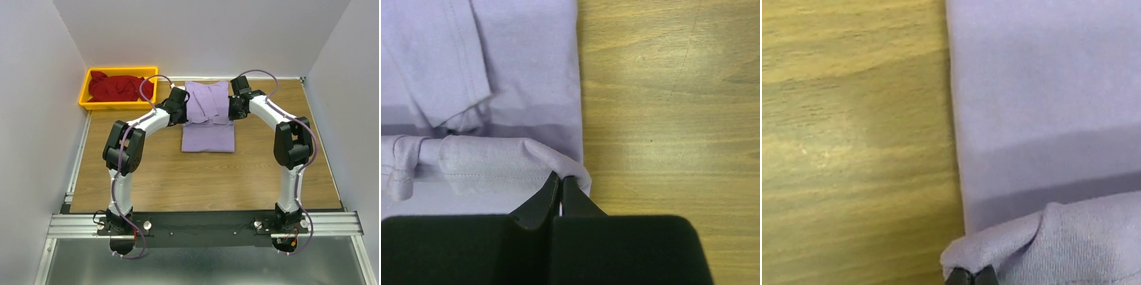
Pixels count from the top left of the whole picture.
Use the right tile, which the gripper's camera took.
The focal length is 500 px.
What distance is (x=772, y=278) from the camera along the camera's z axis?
17.8 centimetres

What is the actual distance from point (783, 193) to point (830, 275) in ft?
0.109

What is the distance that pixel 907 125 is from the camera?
0.180m

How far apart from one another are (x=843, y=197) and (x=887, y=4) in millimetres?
67

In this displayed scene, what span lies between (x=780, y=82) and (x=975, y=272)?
0.307 feet

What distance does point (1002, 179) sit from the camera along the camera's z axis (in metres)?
0.176

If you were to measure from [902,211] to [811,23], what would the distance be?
6.9 centimetres

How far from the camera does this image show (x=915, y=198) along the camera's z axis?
0.181 meters

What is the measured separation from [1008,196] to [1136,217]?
0.048 metres

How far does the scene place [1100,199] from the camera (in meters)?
0.149

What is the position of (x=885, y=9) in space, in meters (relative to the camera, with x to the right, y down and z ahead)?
(-0.022, -0.044, 0.178)

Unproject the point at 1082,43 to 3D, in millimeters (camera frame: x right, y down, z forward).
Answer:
(46, -34, 178)

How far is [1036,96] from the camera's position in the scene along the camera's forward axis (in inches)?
6.98

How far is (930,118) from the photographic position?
7.12 inches

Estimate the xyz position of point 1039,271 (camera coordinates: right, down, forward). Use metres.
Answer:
(0.026, 0.038, 0.144)

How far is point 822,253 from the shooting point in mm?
179

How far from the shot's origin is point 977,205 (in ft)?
0.576

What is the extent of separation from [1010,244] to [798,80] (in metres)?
0.091
